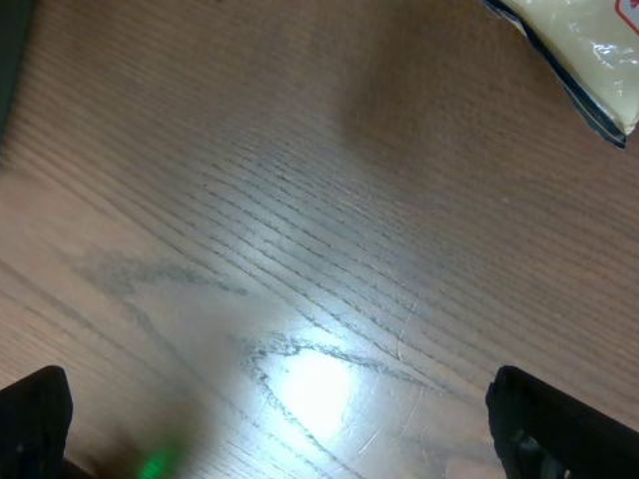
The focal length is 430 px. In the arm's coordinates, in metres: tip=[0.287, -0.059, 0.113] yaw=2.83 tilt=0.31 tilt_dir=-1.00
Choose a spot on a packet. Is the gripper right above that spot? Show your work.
Packet: pixel (615, 45)
Going straight down, the gripper lands at: (334, 244)
Offset right in the picture ≈ 0.088 m
Offset up in the picture ≈ 0.082 m
Picture right, in the arm's axes = (cos(yaw), sin(yaw)) = (cos(2.83), sin(2.83)) = (-0.952, 0.307)
Picture up, in the arm's axes = (-sin(yaw), cos(yaw)) = (-0.307, -0.952)
Move = offset right * picture right + offset up * picture up = 0.088 * (-0.952, 0.307) + 0.082 * (-0.307, -0.952) = (-0.109, -0.051) m
New position = tip + move = (0.287, -0.059) + (-0.109, -0.051) = (0.178, -0.110) m
Distance to move = sqrt((-0.109)^2 + (-0.051)^2) = 0.120 m
Lined up (within 0.02 m)? 0.120 >= 0.02, so no
